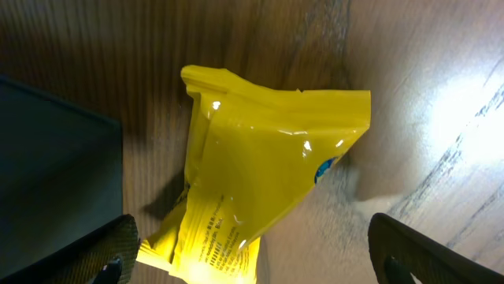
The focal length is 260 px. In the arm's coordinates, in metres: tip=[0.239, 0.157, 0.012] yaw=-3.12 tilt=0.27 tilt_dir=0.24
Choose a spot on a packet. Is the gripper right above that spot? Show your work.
Packet: at (260, 173)
Where the gripper would land: (249, 234)
Gap right in the picture ~ 0.004 m
Gap up in the picture ~ 0.029 m
Picture right, in the arm's axes = (cos(yaw), sin(yaw)) = (cos(-3.12), sin(-3.12)) = (-1.000, -0.022)
Picture up, in the arm's axes = (-sin(yaw), cos(yaw)) = (0.022, -1.000)
Move = gap right * picture right + gap up * picture up = 0.004 * (-1.000, -0.022) + 0.029 * (0.022, -1.000) = (-0.003, -0.029) m
Goal = tip + move = (0.239, 0.157) + (-0.003, -0.029) = (0.236, 0.128) m
Length of the move = sqrt((-0.003)**2 + (-0.029)**2) = 0.029 m
Lined up (within 0.02 m)? 0.029 >= 0.02, so no
